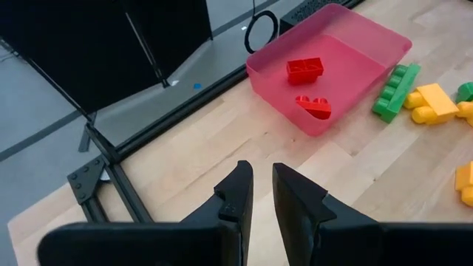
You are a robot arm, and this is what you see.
Suppose a toss meant for the red block seen at (304, 69) hit the yellow block seen at (436, 110) instead. Did it go wide to the left or right of the target, as seen by the camera?
Right.
If the photo were cut vertically halfway between the green block seen at (388, 103) and the red block seen at (304, 69), would the green block seen at (388, 103) be on the left or right piece?
Right.
Which half of the picture would contain the yellow block seen at (436, 110), right or left, after a flip that keeps the top and bottom edges where they are?
Left.
With y measured upward from the image's bottom edge, is the y of the yellow block seen at (436, 110) greater than the y of the red block seen at (304, 69)?
No.
